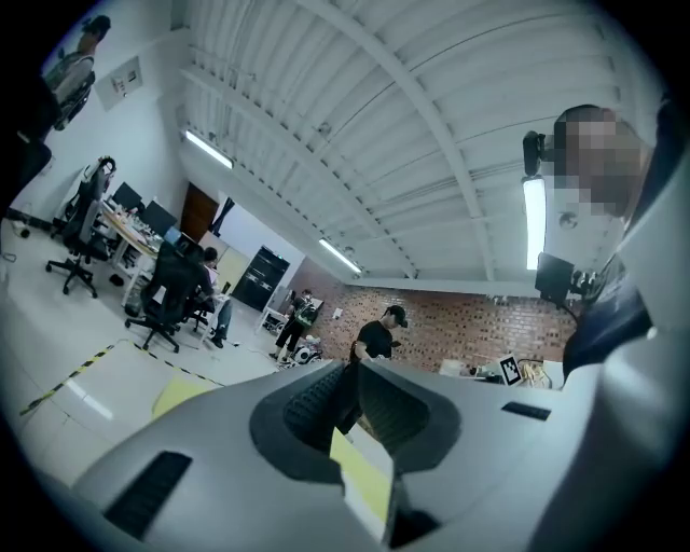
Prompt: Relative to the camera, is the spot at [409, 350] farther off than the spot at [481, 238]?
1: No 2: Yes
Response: 2

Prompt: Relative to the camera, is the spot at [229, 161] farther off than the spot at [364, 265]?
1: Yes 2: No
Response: 2

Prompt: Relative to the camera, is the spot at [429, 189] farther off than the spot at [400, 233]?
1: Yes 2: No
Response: 2

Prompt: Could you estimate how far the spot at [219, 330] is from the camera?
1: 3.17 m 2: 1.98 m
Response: 2

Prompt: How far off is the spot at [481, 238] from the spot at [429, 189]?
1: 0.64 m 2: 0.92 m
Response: 2

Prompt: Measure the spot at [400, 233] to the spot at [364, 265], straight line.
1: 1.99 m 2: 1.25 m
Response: 1

